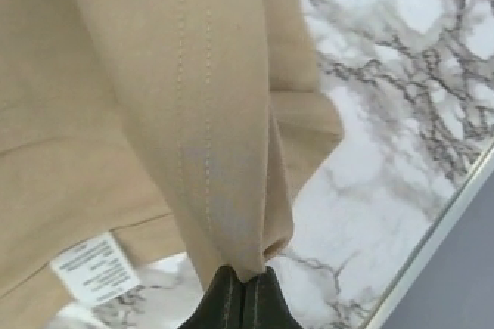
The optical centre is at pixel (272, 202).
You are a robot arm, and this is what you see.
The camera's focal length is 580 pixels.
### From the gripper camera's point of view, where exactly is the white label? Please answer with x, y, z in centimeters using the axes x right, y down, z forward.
[-8.5, 3.4, 28.1]

